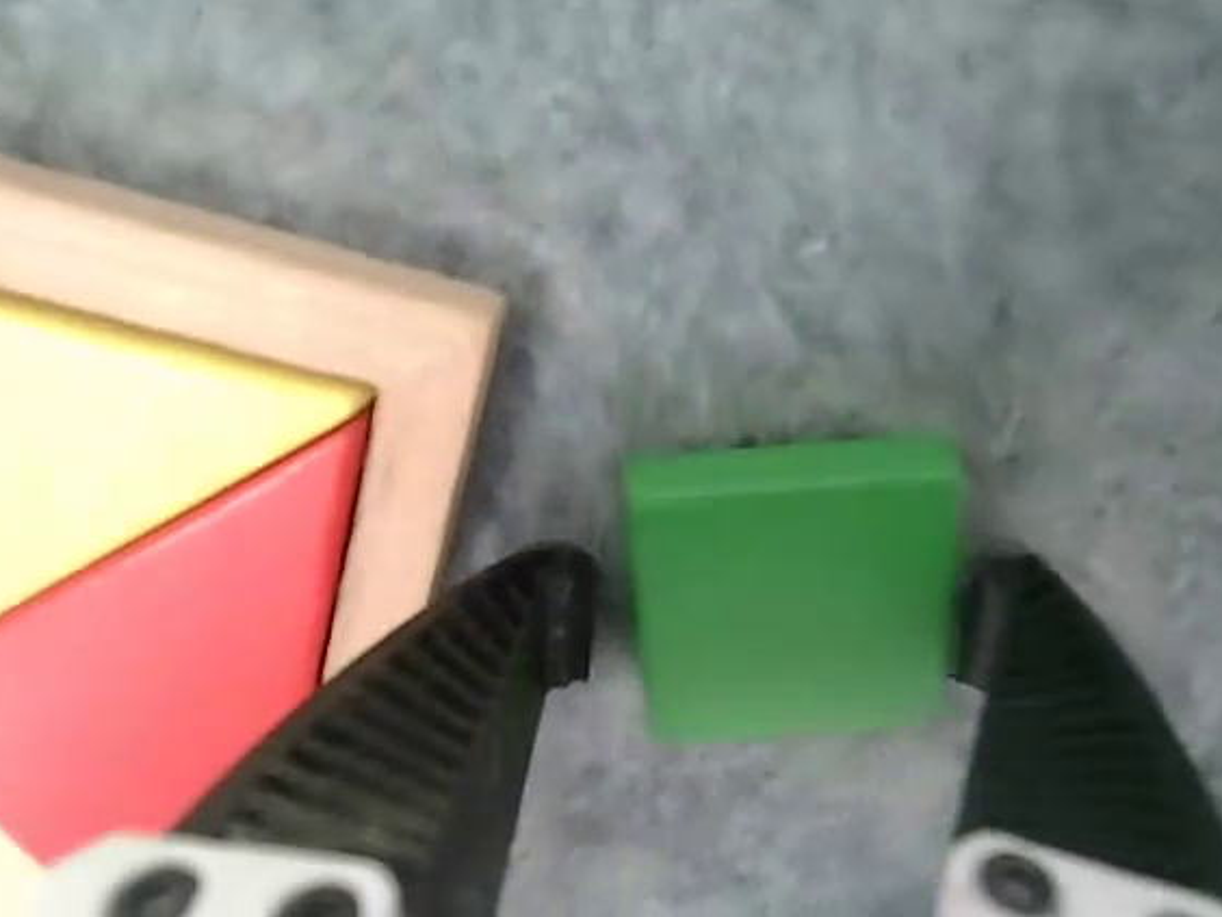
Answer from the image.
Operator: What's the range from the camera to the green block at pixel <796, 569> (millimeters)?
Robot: The green block at pixel <796, 569> is at a depth of 107 millimeters.
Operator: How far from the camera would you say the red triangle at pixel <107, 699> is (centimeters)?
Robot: Seen from the camera, the red triangle at pixel <107, 699> lies at a depth of 11 centimeters.
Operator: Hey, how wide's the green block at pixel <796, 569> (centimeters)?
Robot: The green block at pixel <796, 569> is approximately 4 centimeters in width.
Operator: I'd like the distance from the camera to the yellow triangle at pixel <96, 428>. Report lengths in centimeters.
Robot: The camera is separated from the yellow triangle at pixel <96, 428> by 10 centimeters.
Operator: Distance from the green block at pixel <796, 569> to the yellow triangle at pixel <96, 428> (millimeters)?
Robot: The vector from the yellow triangle at pixel <96, 428> to the green block at pixel <796, 569> has a length of 73 millimeters.
